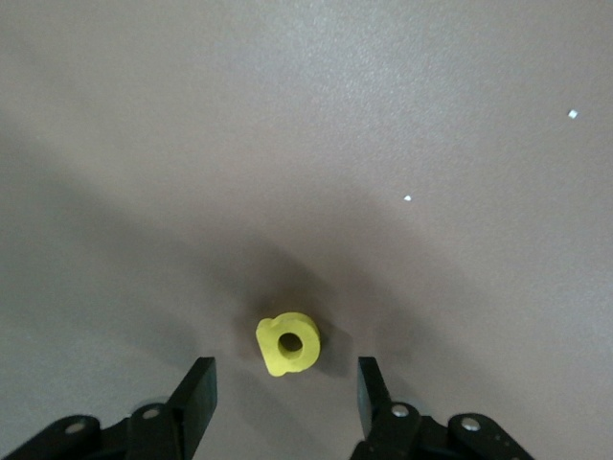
Question: Please compare pixel (31, 428) and pixel (396, 171) and say which is nearer to the camera.
Answer: pixel (396, 171)

Question: How far is it from pixel (78, 424) over to pixel (198, 361)?
Answer: 51 millimetres

Question: depth of pixel (52, 107)
Answer: 147 millimetres

Question: Could you tell me how far apart pixel (52, 107) and pixel (31, 428) really are?
Answer: 149 millimetres

Question: Depth estimate for pixel (198, 361), please.
Answer: 150 millimetres

